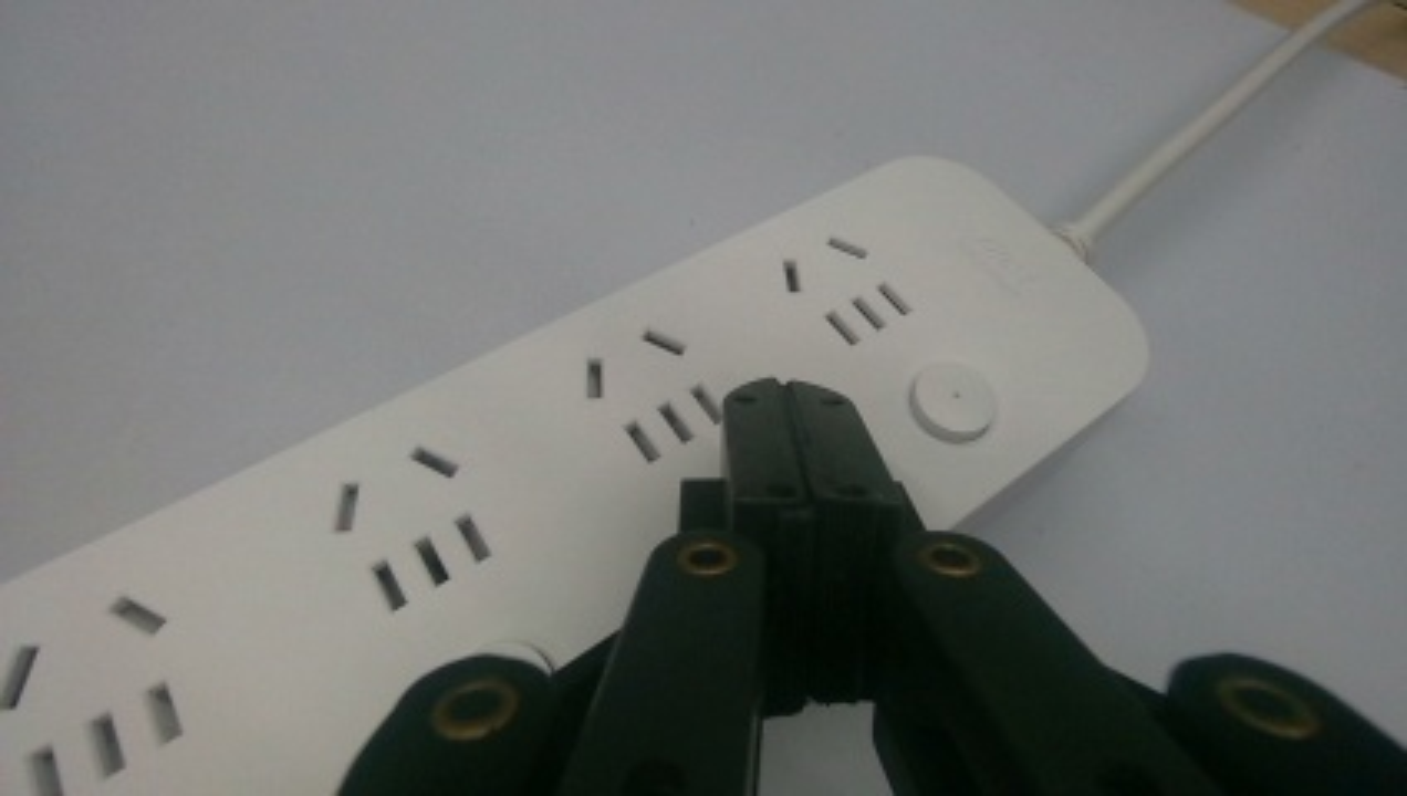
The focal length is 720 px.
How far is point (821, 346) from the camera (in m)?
0.126
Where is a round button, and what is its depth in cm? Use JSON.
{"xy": [954, 399], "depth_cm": 12.1}
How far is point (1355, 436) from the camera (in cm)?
16.4
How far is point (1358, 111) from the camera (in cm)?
22.3
